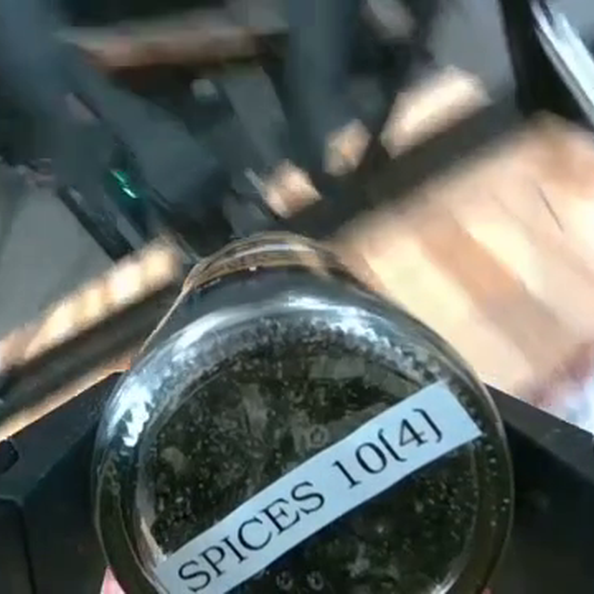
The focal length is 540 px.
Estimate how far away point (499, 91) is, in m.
0.565
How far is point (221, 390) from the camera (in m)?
0.068
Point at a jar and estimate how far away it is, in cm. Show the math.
Pixel: (304, 461)
Opposite edges: (104, 414), (497, 414)
Span in the image = 497 - 104 = 393 px
True span ≈ 5.0 cm
Depth = focal length * true span / span in the image = 540 * 5.0 / 393 = 6.9 cm
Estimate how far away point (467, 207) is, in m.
0.498
